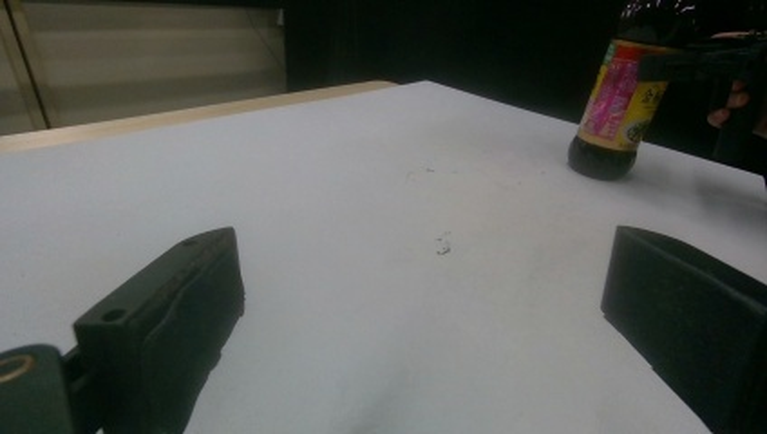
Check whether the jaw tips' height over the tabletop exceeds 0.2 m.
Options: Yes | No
No

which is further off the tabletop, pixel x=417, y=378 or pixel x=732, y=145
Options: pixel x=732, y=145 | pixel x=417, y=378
pixel x=732, y=145

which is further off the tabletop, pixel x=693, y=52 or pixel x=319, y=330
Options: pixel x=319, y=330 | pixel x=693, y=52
pixel x=693, y=52

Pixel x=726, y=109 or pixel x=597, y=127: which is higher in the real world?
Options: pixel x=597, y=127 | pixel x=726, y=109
pixel x=726, y=109

